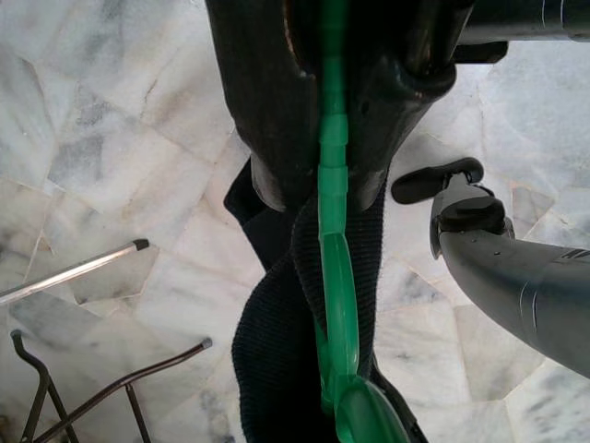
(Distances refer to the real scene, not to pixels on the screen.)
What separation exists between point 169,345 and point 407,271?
2.263 feet

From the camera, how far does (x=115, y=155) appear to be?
852 millimetres

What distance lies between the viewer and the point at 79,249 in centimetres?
95.2

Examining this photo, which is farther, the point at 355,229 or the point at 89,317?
the point at 89,317

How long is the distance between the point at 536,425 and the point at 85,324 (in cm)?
130.3

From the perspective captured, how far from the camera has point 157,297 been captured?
0.983 metres

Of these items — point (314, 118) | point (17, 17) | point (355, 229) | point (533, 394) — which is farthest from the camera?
point (533, 394)

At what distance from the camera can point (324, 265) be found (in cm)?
7.5

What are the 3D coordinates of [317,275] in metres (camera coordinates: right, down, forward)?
(0.005, 0.011, 0.080)

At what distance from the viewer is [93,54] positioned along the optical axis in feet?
2.549

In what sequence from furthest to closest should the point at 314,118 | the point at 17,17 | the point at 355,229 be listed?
the point at 17,17 → the point at 355,229 → the point at 314,118

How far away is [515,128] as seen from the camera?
72.4 centimetres

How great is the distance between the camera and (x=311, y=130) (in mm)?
63

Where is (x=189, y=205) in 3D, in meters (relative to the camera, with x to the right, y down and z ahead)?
(-0.255, -0.048, 0.875)

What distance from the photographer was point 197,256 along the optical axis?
0.923 metres

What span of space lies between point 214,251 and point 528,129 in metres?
0.739

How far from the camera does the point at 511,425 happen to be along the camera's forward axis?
1.017 m

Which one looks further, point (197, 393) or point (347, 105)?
point (197, 393)

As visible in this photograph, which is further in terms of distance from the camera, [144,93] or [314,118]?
[144,93]

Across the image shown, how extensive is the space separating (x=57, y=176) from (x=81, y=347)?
0.513 meters

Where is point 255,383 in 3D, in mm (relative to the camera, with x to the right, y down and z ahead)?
(-12, 46, 105)

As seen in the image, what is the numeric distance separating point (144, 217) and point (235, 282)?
27.9 cm

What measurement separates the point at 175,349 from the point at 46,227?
0.473 m
